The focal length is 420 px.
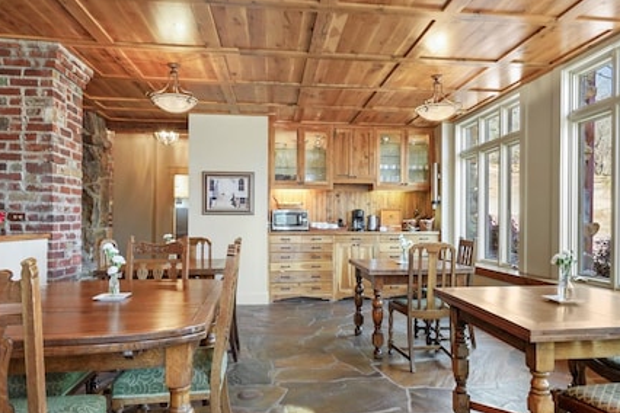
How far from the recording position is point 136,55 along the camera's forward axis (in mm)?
3762

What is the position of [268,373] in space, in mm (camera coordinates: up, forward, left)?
(-1244, 3105, 305)

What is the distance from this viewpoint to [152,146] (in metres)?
8.32

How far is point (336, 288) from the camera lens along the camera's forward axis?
580cm

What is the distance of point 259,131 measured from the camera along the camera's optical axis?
5.72 m

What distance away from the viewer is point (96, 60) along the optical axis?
387 centimetres

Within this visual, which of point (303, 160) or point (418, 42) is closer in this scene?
point (418, 42)

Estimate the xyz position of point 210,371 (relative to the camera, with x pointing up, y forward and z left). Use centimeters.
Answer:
(-75, 191, 45)

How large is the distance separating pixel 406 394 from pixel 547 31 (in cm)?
287

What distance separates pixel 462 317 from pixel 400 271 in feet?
4.07

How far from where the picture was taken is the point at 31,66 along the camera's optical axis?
11.4 ft

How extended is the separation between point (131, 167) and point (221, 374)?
23.0 ft

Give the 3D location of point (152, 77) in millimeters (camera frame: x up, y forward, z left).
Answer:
(1302, 4339, 1593)

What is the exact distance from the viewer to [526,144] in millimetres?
4330

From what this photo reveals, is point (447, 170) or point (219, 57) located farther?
point (447, 170)

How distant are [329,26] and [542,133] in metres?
2.45

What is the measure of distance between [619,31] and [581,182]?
127cm

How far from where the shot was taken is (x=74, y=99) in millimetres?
3868

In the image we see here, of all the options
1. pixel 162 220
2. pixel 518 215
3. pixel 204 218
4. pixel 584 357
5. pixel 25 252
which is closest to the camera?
pixel 584 357

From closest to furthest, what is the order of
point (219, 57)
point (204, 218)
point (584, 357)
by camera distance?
point (584, 357) < point (219, 57) < point (204, 218)

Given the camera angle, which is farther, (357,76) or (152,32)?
(357,76)

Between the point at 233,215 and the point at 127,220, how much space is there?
348 centimetres

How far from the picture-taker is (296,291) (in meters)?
5.75
